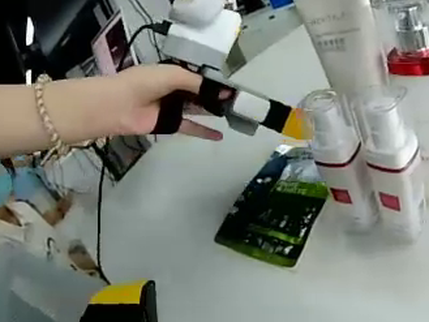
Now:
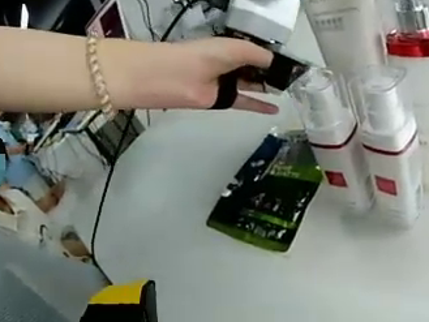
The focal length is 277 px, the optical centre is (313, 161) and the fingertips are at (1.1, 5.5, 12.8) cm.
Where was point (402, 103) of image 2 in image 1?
[403, 122]
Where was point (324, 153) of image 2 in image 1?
[328, 171]
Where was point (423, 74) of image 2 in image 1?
[423, 92]
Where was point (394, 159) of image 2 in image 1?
[396, 176]
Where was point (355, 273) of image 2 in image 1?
[360, 286]
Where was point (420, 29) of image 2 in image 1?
[420, 48]
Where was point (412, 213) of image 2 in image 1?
[416, 227]
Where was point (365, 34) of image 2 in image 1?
[367, 54]
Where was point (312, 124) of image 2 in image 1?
[316, 144]
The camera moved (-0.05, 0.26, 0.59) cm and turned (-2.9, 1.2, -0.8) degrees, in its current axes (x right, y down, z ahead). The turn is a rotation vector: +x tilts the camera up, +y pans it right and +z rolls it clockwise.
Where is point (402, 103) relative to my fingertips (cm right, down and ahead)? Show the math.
Match in image 1: (403, 122)
Lens distortion: small
With the camera's turn undone = (403, 122) rotated by (2.9, -1.2, 0.8) degrees = (398, 109)
Shift in y = 109 − 103 = 6 px, too small to triangulate
Depth by eye ≈ 13.9 cm
Right of the camera ≈ 4.7 cm
Down from the camera ≈ -3.1 cm
From the fingertips = (right, down, depth) − fingertips = (4.7, -3.1, 13.9) − (1.1, 5.5, 12.8) = (3.6, -8.6, 1.1) cm
Would the fingertips close on that exact spot? no
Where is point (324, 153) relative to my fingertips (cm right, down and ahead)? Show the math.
Match in image 1: (328, 171)
Lens distortion: small
With the camera's turn undone = (328, 171) rotated by (2.9, -1.2, 0.8) degrees = (322, 157)
Shift in y = 157 − 153 = 4 px, too small to triangulate
Depth by eye ≈ 17.9 cm
Right of the camera = (x − centre x) × depth ÷ focal length = (324 − 313) × 17.9 ÷ 277 = 0.7 cm
Down from the camera = (y − centre y) × depth ÷ focal length = (153 − 161) × 17.9 ÷ 277 = -0.5 cm
From the fingertips = (right, down, depth) − fingertips = (0.7, -0.5, 17.9) − (1.1, 5.5, 12.8) = (-0.4, -6.0, 5.1) cm
Would the fingertips close on that exact spot? no
